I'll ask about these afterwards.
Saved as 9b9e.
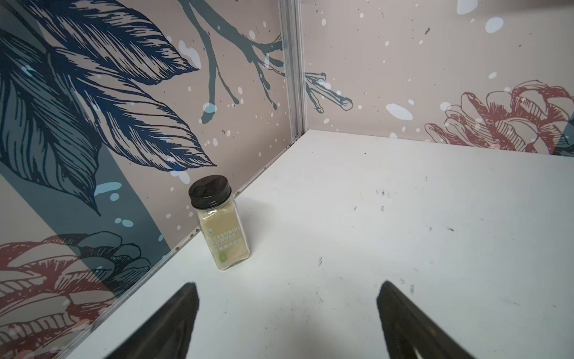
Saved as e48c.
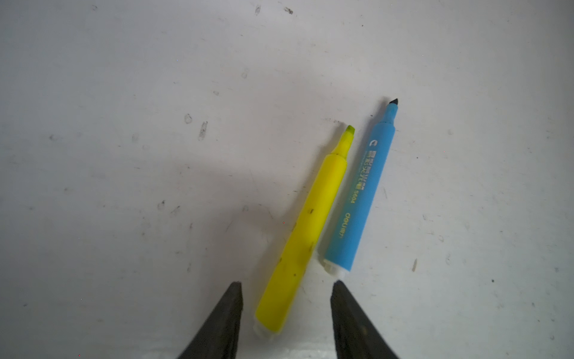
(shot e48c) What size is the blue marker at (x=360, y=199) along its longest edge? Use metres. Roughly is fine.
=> It's about 0.12 m long.
